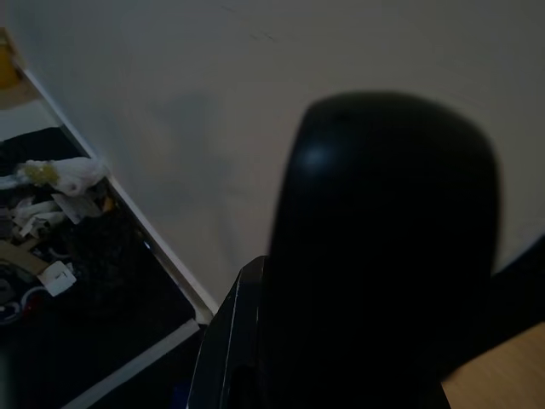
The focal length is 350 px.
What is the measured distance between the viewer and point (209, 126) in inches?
17.35

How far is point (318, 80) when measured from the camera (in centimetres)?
28.1

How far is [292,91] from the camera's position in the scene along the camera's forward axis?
0.307 meters

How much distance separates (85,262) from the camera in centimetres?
83.7

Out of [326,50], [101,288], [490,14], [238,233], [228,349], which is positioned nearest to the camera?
[228,349]

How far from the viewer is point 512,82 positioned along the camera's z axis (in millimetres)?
188

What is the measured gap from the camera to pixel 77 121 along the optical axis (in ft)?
3.294

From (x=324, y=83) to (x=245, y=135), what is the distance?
5.32 inches

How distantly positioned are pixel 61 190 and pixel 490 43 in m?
0.970

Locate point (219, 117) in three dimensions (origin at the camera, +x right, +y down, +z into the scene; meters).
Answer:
(-0.061, -0.098, 0.415)

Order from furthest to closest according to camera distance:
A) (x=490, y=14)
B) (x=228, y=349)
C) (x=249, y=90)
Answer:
(x=249, y=90)
(x=490, y=14)
(x=228, y=349)

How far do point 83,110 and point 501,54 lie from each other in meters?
0.957

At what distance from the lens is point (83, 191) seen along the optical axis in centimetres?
92.9

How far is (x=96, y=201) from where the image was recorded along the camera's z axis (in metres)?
0.960

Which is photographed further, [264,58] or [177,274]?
[177,274]

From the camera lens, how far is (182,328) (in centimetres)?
81.9

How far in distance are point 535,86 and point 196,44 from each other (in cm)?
31.9

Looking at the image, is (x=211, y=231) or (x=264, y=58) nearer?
(x=264, y=58)

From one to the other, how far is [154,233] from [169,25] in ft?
1.909

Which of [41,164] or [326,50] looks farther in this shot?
[41,164]

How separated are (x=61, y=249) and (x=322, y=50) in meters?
0.870

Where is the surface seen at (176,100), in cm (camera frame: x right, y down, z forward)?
(-12.8, -13.4, 47.2)

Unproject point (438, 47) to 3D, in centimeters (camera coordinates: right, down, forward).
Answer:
(10.1, -9.1, 20.6)
